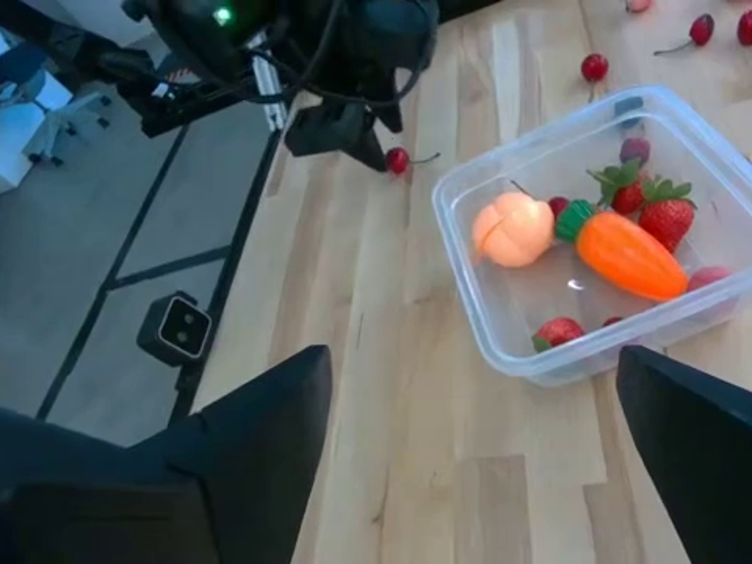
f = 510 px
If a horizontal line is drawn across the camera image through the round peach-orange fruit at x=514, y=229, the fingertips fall below it.
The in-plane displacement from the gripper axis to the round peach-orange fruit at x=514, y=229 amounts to 4 cm to the right and 3 cm down.
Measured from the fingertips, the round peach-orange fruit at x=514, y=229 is 24 cm away.
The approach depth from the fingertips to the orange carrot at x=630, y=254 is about 19 cm.
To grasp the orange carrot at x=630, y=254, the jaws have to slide right.
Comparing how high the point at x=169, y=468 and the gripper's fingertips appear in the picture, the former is lower.
